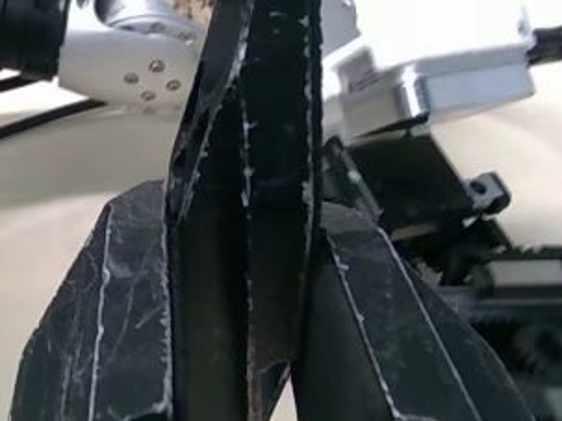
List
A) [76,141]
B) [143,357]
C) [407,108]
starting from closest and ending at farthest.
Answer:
[143,357] → [407,108] → [76,141]

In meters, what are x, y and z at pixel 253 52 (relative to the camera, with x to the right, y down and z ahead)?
(-0.003, -0.015, 0.068)

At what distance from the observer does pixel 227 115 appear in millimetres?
70

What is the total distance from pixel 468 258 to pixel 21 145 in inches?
7.70

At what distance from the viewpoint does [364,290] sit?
0.072 meters

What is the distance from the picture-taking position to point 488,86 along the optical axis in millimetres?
175

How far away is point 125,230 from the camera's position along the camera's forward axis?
0.074 meters

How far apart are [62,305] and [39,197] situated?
0.240 meters

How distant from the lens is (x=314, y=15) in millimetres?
69

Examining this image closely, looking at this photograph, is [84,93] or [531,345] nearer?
[531,345]

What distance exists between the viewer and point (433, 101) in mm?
172

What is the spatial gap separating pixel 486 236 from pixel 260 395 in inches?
5.92

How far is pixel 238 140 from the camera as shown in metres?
0.070

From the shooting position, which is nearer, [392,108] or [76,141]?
[392,108]

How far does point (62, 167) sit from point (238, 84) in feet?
0.826

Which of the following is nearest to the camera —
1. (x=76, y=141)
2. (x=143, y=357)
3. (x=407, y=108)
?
(x=143, y=357)

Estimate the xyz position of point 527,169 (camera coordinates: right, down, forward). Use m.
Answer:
(0.097, -0.017, 0.305)

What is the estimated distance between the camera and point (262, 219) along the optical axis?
0.072 meters

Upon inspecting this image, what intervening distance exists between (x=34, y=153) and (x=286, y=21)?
0.263m

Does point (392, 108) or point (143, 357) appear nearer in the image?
point (143, 357)

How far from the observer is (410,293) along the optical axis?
72 millimetres

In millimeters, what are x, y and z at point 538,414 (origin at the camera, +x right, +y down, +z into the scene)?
(50, 39, 156)

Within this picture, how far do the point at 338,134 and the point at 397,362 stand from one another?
14.5 centimetres
